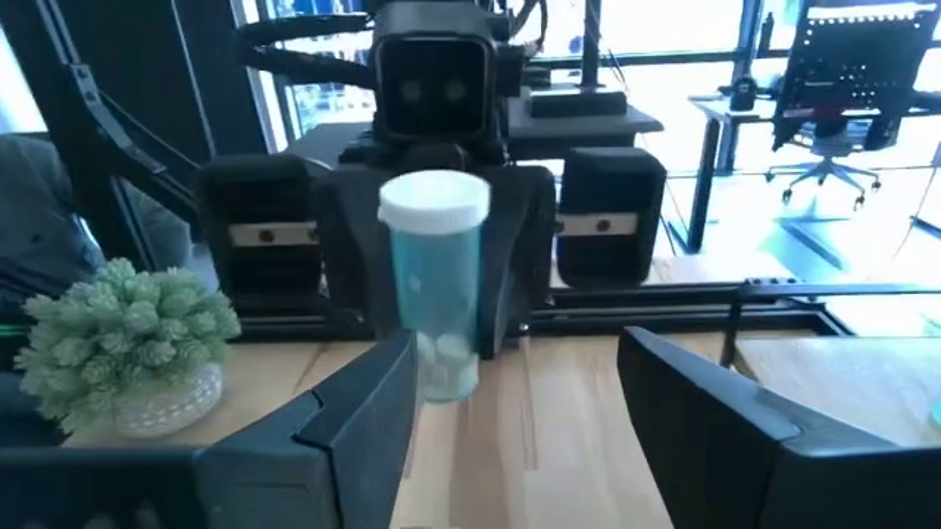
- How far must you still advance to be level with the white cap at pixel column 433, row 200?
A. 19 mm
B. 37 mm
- A.
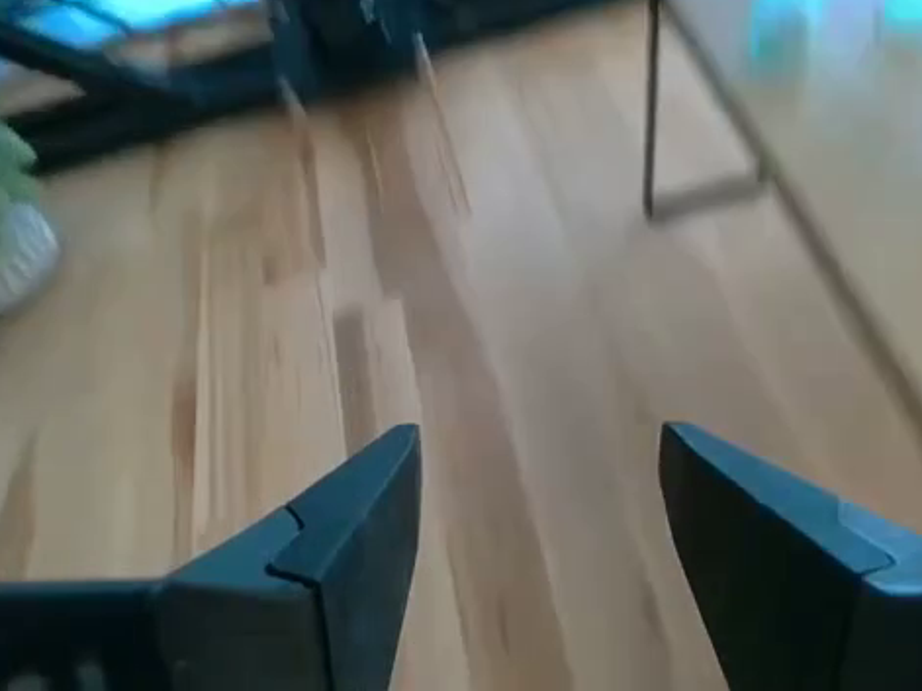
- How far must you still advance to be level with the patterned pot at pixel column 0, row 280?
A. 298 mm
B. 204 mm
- A.
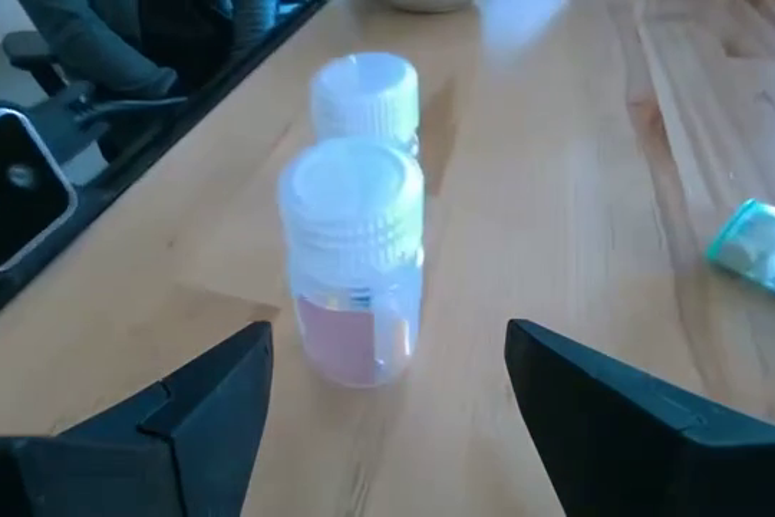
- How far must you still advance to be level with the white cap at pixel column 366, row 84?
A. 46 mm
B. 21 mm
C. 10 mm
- A.
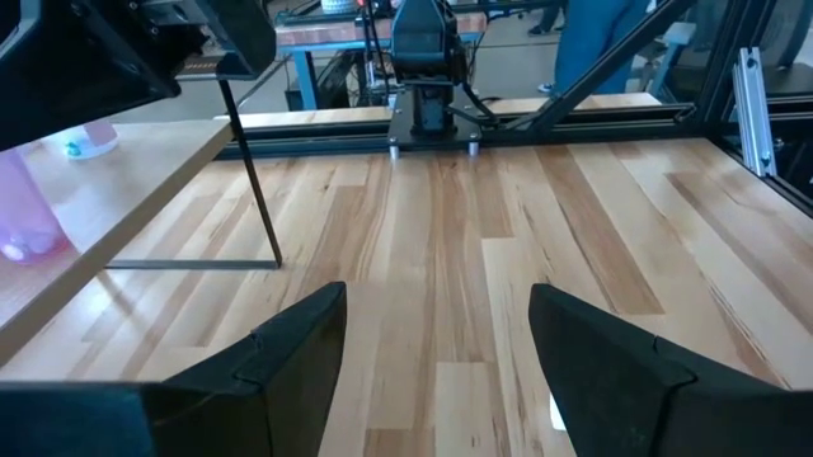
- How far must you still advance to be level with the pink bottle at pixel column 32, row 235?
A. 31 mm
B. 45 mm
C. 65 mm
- C.
